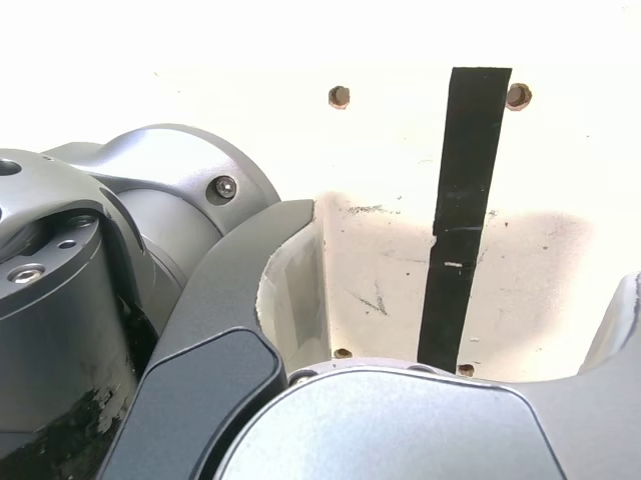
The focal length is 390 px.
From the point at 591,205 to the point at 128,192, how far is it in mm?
185

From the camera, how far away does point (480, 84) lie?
13.9cm

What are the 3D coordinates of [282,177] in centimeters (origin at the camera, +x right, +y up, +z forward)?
(-1.5, 2.8, 17.2)

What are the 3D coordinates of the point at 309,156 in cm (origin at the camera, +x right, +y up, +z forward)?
(-0.3, 3.5, 16.5)

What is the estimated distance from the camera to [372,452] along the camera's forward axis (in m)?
0.051

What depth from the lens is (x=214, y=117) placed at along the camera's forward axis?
0.543 feet

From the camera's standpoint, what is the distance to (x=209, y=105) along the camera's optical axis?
0.164 meters

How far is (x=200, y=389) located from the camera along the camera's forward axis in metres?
0.065

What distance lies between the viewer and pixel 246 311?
78mm

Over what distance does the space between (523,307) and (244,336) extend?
0.151 m

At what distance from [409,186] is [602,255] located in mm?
84

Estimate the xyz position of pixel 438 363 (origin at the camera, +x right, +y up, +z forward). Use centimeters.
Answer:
(6.4, -6.5, 20.5)

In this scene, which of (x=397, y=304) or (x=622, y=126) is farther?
(x=397, y=304)

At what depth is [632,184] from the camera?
0.144m

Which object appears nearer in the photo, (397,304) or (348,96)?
(348,96)

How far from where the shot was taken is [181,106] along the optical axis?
0.166 m

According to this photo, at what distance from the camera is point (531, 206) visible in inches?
6.12

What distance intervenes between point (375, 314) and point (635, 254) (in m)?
0.112

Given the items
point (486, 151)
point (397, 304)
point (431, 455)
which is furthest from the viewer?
point (397, 304)

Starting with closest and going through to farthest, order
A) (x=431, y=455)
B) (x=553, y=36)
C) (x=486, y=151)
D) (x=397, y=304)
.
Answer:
(x=431, y=455), (x=553, y=36), (x=486, y=151), (x=397, y=304)

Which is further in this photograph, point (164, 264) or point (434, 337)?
point (434, 337)

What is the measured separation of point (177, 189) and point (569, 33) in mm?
151
